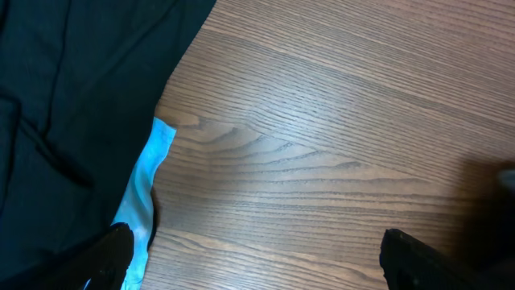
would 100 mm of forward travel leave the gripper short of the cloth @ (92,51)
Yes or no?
Yes.
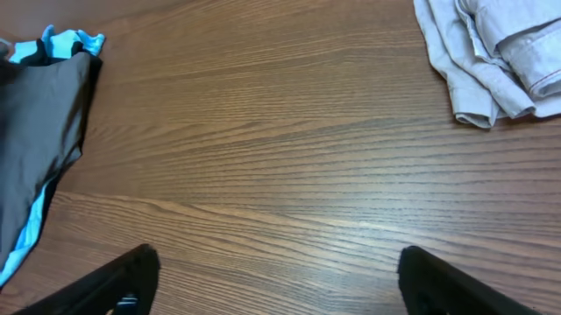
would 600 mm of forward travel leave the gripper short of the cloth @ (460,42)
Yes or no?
No.
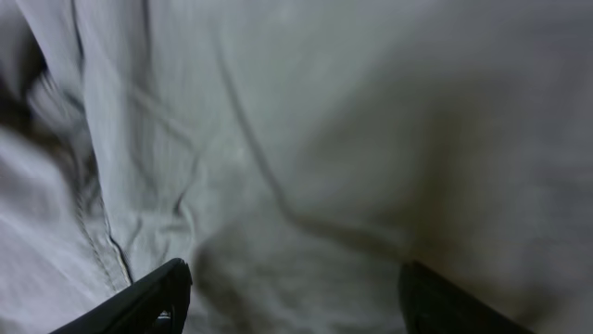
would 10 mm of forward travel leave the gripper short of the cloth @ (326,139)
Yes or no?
Yes.
